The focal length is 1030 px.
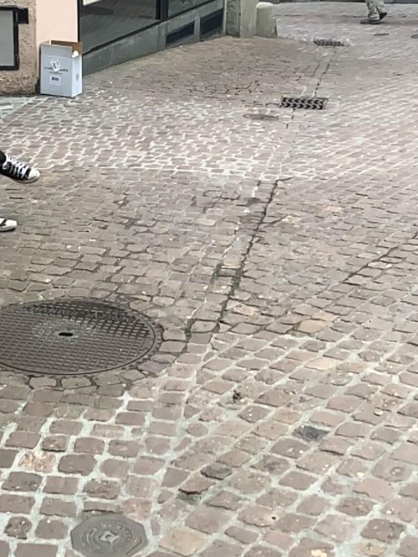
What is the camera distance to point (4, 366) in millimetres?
3666

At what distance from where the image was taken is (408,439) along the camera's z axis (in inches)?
124

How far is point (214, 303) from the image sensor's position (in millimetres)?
4283

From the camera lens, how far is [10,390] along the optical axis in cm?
349

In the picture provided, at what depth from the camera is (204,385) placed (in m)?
3.57

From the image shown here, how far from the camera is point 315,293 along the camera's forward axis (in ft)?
14.3
